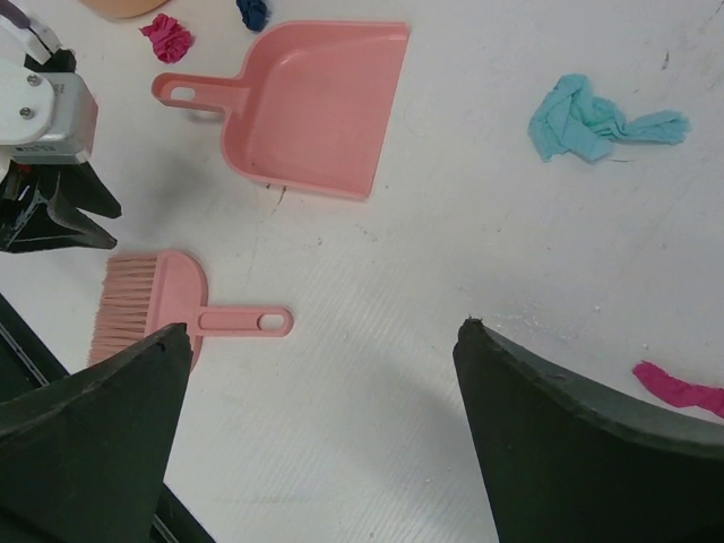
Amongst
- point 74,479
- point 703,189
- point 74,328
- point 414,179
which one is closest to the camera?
point 74,479

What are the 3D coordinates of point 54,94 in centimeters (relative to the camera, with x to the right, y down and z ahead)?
(-15.2, -8.8, 23.0)

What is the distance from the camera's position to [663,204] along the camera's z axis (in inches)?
11.29

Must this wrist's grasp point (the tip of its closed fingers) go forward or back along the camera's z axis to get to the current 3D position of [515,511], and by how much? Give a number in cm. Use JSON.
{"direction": "back", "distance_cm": 4.4}

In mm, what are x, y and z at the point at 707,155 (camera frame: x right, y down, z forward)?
(193, -65, 286)

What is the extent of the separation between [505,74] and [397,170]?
97mm

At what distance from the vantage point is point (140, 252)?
16.76 inches

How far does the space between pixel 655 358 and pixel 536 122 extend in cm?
15.5

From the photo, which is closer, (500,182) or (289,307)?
(500,182)

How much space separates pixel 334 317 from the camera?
341 millimetres

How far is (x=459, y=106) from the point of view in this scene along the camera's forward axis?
0.349 meters

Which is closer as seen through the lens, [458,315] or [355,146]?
[458,315]

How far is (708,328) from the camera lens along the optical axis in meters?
0.263

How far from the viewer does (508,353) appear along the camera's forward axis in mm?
115

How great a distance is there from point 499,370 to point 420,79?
302mm

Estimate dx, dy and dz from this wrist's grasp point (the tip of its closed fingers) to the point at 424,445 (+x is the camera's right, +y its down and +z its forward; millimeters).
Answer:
(50, 86, 148)

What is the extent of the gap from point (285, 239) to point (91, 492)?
29.6 cm

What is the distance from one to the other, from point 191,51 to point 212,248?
0.713 feet

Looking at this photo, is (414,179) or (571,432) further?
(414,179)

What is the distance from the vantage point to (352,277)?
1.128 feet

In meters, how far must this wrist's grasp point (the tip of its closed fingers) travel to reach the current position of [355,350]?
0.183

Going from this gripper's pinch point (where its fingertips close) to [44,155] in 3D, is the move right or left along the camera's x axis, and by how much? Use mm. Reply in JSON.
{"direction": "left", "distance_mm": 152}

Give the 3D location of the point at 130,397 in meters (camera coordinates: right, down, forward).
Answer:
(-0.050, 0.027, 0.102)

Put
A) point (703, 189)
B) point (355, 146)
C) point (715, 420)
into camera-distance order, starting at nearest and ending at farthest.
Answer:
1. point (715, 420)
2. point (703, 189)
3. point (355, 146)

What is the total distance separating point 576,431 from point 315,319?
27.3cm

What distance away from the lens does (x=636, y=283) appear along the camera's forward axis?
0.281m

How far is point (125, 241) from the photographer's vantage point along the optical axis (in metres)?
0.437
